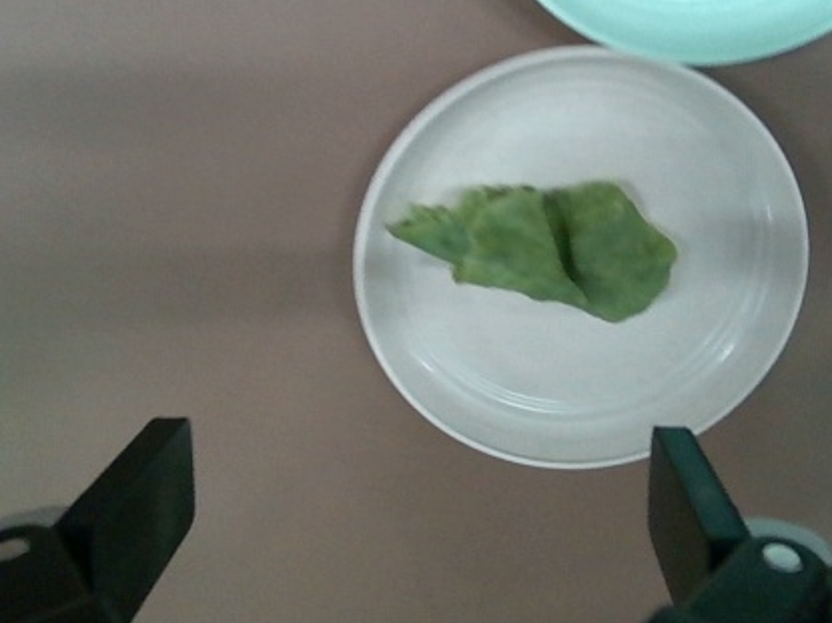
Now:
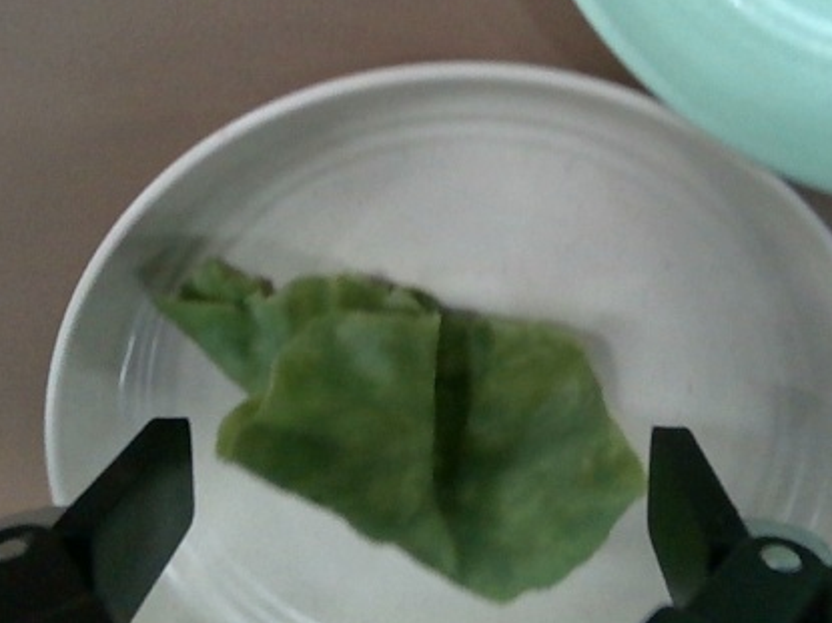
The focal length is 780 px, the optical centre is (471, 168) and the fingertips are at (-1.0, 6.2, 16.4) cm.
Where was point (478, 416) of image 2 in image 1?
[574, 235]
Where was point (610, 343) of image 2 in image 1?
[633, 182]
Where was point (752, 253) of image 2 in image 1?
[689, 110]
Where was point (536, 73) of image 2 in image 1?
[548, 53]
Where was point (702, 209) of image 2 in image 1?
[655, 95]
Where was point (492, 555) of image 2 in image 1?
[603, 294]
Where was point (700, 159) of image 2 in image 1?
[644, 69]
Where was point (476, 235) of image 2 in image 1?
[544, 147]
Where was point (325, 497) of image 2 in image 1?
[513, 289]
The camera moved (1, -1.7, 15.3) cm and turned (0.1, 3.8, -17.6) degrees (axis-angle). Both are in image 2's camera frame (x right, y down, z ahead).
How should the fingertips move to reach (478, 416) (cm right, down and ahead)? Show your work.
In image 1: (574, 235)
Lens distortion: small
With the camera's turn undone = (574, 235) rotated by (-0.1, -3.8, 17.6) degrees = (497, 256)
Parallax in y = 256 − 416 = -160 px
Pixels from centre = 256 − 168 = 88 px
Depth = (focal length × move down − pixels from centre × move ahead) / parallax = (780 × (-1.7) − 88 × 15.3) / (-160) = (-1326 − 1346.4) / (-160) = -2672.4 / (-160) = 16.7 cm
Right of the camera = (x − centre x) × depth / focal length = (478 − 471) × 16.7 / 780 = 0.1 cm
Down from the camera = (y − centre y) × depth / focal length = (416 − 168) × 16.7 / 780 = 5.3 cm
From the fingertips = (right, down, depth) − fingertips = (0.1, 5.3, 16.7) − (-1.0, 6.2, 16.4) = (1.1, -0.9, 0.3) cm
If I closed now, would that point be between the fingertips? yes
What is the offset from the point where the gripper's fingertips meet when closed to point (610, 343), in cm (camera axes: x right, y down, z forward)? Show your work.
In image 1: (633, 182)
Lens distortion: small
With the camera's turn undone = (633, 182) rotated by (-0.1, -3.8, 17.6) degrees = (569, 223)
Parallax in y = 223 − 343 = -120 px
Pixels from centre = 223 − 168 = 55 px
Depth = (focal length × move down − pixels from centre × move ahead) / parallax = (780 × (-1.7) − 55 × 15.3) / (-120) = (-1326 − 841.5) / (-120) = -2167.5 / (-120) = 18.1 cm
Right of the camera = (x − centre x) × depth / focal length = (610 − 471) × 18.1 / 780 = 3.2 cm
Down from the camera = (y − centre y) × depth / focal length = (343 − 168) × 18.1 / 780 = 4.1 cm
From the fingertips = (right, down, depth) − fingertips = (3.2, 4.1, 18.1) − (-1.0, 6.2, 16.4) = (4.2, -2.1, 1.7) cm
If I closed now, would that point be between the fingertips? no
